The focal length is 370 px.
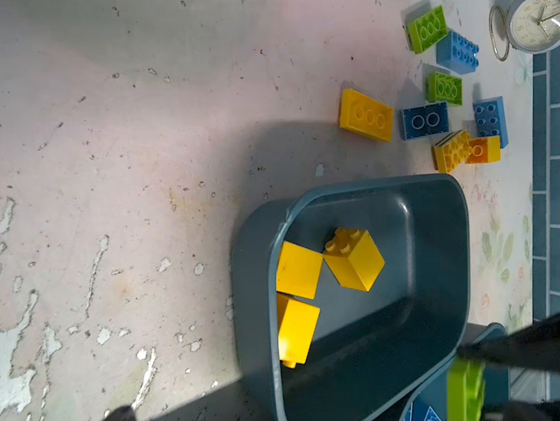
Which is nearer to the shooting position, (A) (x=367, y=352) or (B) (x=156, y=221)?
(B) (x=156, y=221)

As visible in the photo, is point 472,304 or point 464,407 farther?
point 472,304

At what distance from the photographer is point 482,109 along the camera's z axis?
1.588 ft

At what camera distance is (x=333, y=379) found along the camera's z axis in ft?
1.021

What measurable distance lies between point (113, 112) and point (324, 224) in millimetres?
178

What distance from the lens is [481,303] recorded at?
0.537 metres

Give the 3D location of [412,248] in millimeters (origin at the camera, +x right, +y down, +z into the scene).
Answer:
(146, 40, 392)

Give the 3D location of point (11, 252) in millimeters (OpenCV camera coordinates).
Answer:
(-131, 19, 200)

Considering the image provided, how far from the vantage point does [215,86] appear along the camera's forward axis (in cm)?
25.8

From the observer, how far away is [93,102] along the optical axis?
0.217 m

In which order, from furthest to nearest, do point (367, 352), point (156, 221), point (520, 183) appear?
point (520, 183)
point (367, 352)
point (156, 221)

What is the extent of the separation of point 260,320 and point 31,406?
0.401ft

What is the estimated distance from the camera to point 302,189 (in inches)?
12.20

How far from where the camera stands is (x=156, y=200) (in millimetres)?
240

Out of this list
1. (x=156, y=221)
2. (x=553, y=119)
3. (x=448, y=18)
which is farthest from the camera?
(x=553, y=119)

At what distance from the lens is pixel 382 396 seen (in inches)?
11.34

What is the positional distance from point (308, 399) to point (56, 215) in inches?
8.32

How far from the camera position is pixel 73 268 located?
21.7 centimetres

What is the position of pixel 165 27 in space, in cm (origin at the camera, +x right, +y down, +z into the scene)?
(-6.9, -10.5, 23.6)

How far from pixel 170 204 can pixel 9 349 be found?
103mm

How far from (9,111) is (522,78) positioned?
2.377 ft

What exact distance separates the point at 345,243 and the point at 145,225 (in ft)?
0.497

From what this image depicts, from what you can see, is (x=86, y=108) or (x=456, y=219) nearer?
(x=86, y=108)
